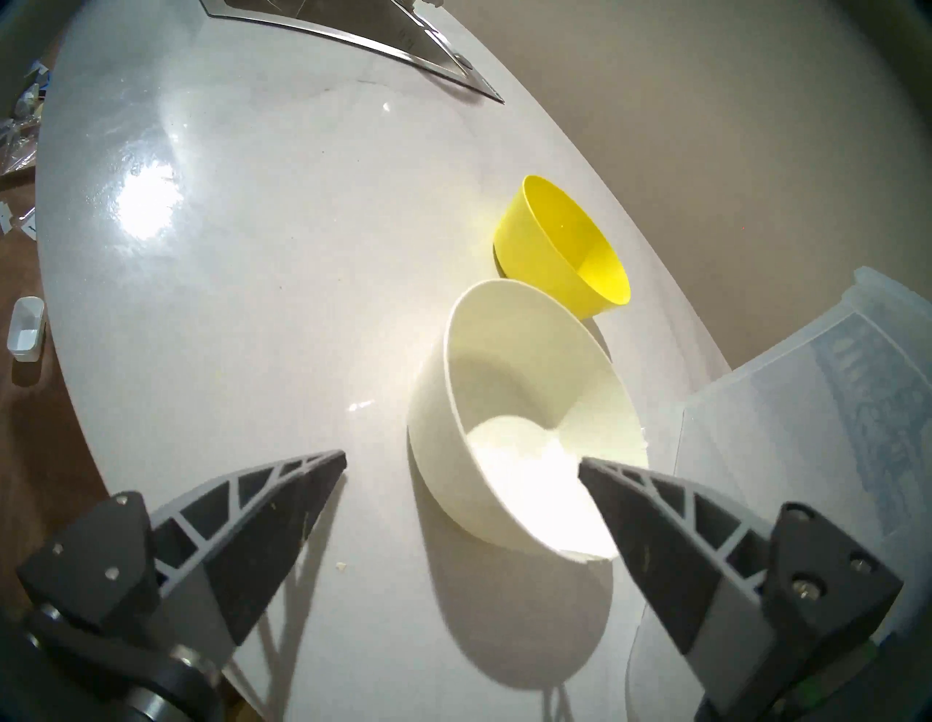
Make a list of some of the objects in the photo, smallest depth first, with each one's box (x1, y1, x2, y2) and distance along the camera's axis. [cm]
1. white plastic cup: [408, 279, 647, 562]; 18.2 cm
2. yellow plastic cup: [494, 175, 631, 319]; 21.4 cm

